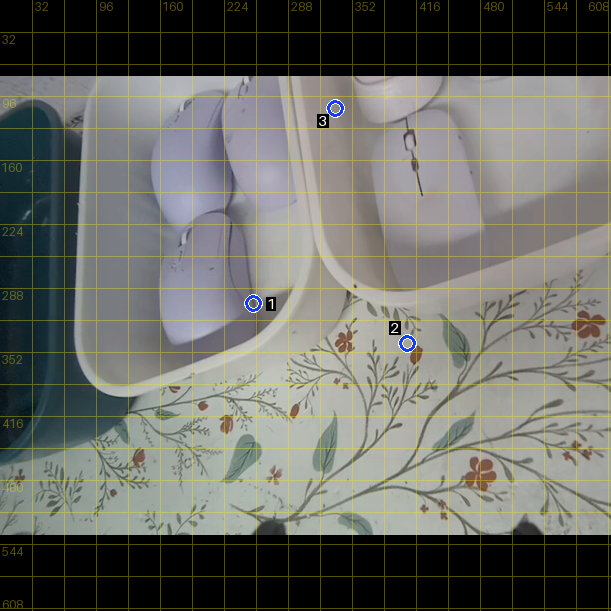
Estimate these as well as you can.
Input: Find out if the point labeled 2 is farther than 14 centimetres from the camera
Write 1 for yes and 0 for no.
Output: 1
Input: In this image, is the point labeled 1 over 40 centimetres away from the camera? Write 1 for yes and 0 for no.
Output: 0
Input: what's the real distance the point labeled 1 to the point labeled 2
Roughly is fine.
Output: 11 centimetres
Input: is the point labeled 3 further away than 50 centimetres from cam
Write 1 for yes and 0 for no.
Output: 0
